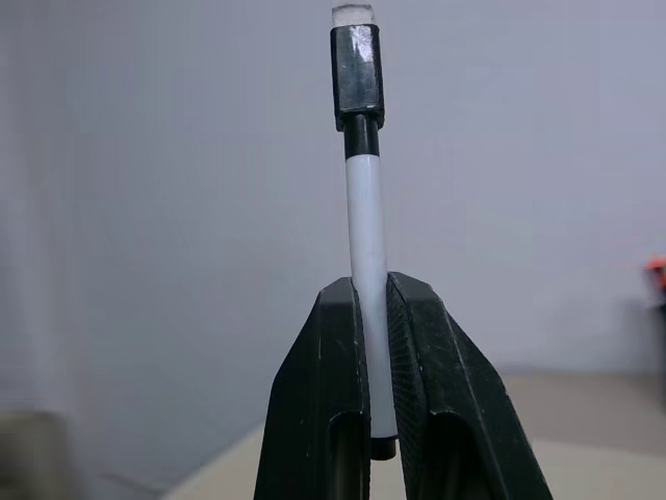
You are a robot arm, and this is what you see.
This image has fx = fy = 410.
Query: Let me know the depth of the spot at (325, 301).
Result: Looks like 8.3 cm.
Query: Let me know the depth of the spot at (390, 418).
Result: Looks like 8.5 cm.
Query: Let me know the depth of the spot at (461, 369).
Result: Looks like 6.3 cm.
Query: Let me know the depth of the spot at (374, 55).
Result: Looks like 10.6 cm.
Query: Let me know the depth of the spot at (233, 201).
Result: Looks like 79.6 cm.
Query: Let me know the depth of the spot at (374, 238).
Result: Looks like 9.6 cm.
